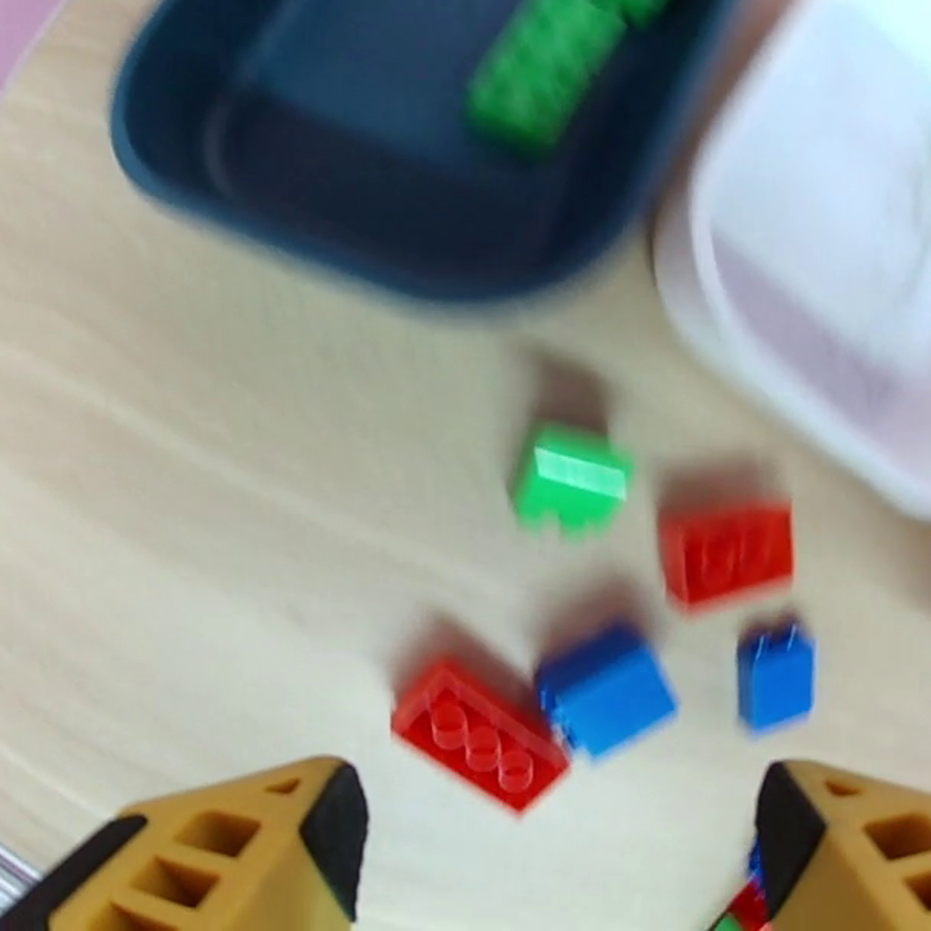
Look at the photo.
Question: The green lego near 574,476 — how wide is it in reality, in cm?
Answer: 3.5cm

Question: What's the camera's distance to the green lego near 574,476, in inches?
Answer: 7.9in

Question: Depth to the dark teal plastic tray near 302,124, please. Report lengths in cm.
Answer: 18.9cm

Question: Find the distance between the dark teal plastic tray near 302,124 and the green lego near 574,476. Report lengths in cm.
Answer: 15.9cm

